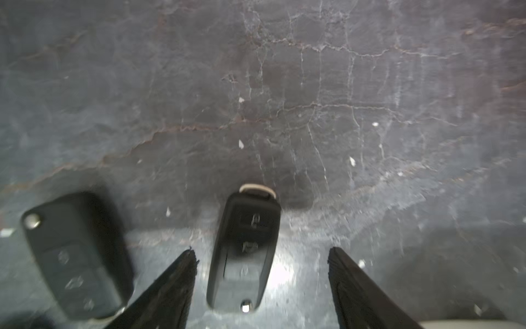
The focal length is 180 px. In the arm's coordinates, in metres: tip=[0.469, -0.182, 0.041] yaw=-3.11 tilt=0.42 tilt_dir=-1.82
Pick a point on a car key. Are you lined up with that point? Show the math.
Car key: at (245, 250)
Going straight down, the gripper lands at: (261, 254)
Error right in the picture ≈ -0.009 m
Error up in the picture ≈ 0.003 m
Picture right, in the arm's axes = (cos(yaw), sin(yaw)) = (cos(-3.11), sin(-3.11)) = (-1.000, -0.032)
Picture up, in the arm's axes = (-sin(yaw), cos(yaw)) = (0.032, -1.000)
Move = error right × picture right + error up × picture up = -0.009 × (-1.000, -0.032) + 0.003 × (0.032, -1.000) = (0.009, -0.003) m
New position = tip + move = (0.469, -0.182) + (0.009, -0.003) = (0.478, -0.185) m
Distance to move = √(0.009² + (-0.003)²) = 0.009 m
Lined up (within 0.02 m)? 0.009 < 0.02, so yes
